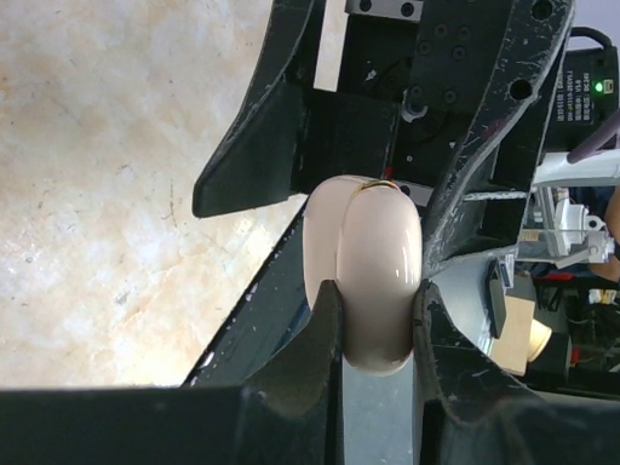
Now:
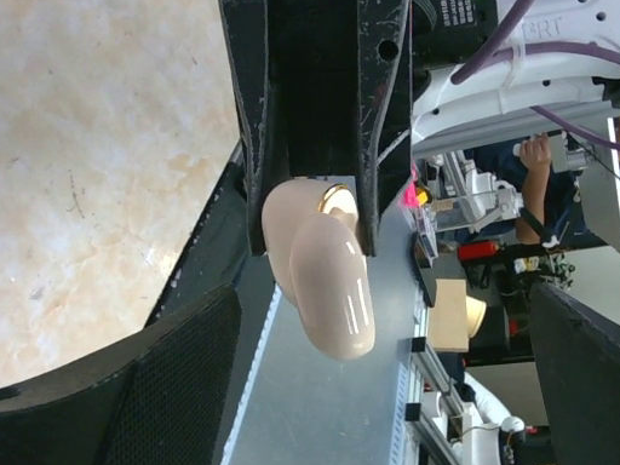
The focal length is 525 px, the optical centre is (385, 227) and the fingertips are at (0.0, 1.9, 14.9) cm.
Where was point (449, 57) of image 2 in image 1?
[566, 143]
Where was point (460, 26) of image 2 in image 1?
[575, 122]
